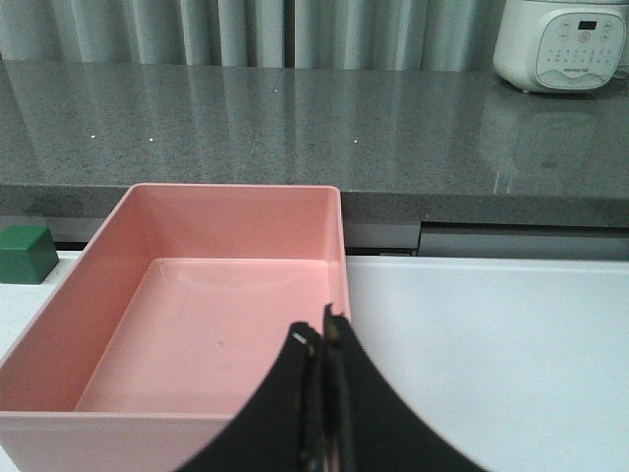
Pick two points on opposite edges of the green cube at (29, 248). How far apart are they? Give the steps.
Real size ~ 6.7 cm
Endpoints: (29, 226), (29, 283)
Size in pixels = 283 - 226 = 57 px
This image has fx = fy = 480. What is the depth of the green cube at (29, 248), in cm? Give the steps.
Depth = focal length * real size / size in pixels = 480 * 6.7 / 57 = 56.4 cm
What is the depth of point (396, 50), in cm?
112.7
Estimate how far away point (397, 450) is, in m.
0.07
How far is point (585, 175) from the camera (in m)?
0.63
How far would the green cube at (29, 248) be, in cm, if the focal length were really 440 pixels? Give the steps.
Depth = focal length * real size / size in pixels = 440 * 6.7 / 57 = 51.7 cm
